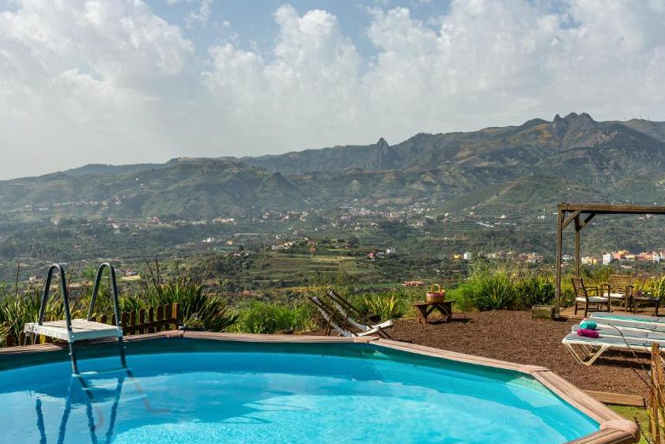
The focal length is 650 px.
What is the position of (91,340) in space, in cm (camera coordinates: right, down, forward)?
(-256, 127, 706)

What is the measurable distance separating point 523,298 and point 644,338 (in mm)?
5377

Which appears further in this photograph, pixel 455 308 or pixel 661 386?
pixel 455 308

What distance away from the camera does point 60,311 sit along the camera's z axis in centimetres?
896

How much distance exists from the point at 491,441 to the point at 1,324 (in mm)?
6075

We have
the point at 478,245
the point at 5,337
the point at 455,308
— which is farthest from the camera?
the point at 478,245

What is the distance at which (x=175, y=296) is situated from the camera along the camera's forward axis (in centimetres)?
981

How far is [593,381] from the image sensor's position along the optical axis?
22.8ft

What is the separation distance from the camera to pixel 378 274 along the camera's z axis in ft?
151

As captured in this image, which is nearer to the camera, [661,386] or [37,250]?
[661,386]

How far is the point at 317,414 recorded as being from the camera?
631 centimetres

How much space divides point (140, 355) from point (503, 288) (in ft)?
25.3

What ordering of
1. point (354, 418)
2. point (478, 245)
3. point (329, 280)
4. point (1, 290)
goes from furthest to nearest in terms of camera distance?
1. point (478, 245)
2. point (329, 280)
3. point (1, 290)
4. point (354, 418)

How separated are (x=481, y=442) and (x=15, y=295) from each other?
6.69 meters

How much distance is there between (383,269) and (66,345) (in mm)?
42229

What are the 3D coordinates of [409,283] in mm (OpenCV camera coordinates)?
(2081, 1647, 17247)

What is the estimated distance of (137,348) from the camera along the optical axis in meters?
8.05

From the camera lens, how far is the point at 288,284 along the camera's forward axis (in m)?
39.0

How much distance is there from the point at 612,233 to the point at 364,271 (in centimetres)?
3890

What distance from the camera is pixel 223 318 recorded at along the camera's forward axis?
10111 mm

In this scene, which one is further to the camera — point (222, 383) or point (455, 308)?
point (455, 308)

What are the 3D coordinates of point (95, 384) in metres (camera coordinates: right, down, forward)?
(-2.52, 1.74, 7.07)

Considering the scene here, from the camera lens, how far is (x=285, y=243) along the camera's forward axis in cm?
7086
